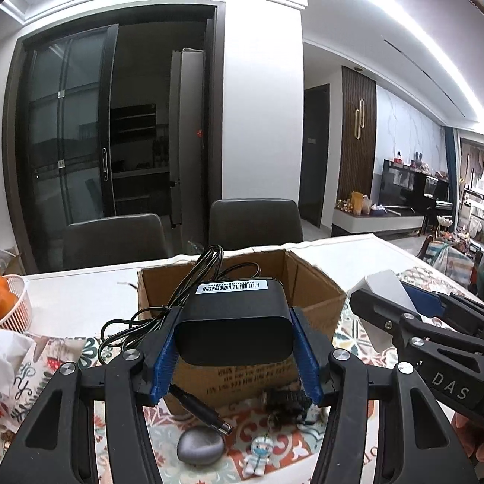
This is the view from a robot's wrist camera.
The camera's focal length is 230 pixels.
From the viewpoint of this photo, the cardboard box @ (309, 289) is 32 cm away.
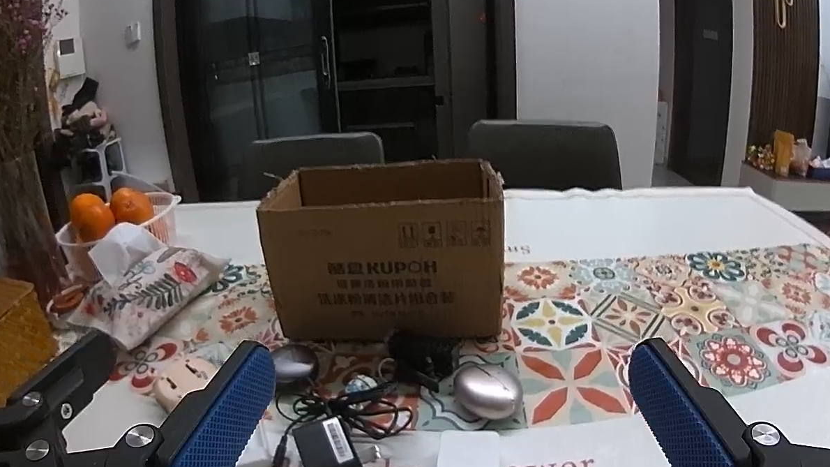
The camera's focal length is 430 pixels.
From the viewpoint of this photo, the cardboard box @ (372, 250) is 38 cm away.
